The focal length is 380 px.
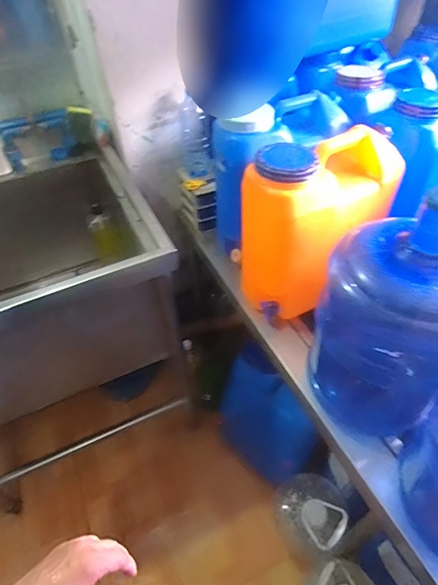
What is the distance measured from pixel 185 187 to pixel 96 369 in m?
0.616

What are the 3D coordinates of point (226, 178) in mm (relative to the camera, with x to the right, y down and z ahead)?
(18, -298, 985)

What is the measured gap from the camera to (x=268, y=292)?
0.948m

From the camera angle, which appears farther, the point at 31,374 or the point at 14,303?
the point at 31,374

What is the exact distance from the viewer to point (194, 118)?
3.774 ft

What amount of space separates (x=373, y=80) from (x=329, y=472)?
1122 mm

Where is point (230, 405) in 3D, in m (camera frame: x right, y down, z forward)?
(0.044, 0.421, 1.398)

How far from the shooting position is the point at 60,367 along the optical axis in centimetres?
97.3

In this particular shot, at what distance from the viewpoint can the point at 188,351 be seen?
4.696ft

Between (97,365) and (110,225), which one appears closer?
(97,365)

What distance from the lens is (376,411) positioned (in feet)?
2.640

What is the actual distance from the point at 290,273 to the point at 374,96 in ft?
1.846

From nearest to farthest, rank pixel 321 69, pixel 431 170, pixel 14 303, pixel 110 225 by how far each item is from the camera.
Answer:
pixel 14 303, pixel 431 170, pixel 321 69, pixel 110 225

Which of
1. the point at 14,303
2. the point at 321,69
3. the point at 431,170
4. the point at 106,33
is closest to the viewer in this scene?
the point at 14,303

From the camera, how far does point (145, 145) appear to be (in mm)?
1191

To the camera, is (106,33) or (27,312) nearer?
(27,312)

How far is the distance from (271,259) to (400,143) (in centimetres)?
42.7

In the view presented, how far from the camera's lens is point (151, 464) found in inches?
56.38

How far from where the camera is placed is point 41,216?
1.383 m

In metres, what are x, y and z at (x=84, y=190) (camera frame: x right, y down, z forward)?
(-0.486, -0.369, 1.359)

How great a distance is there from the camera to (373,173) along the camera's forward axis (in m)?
0.804

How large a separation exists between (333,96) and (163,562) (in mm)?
1476

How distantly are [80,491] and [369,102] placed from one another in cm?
158.0
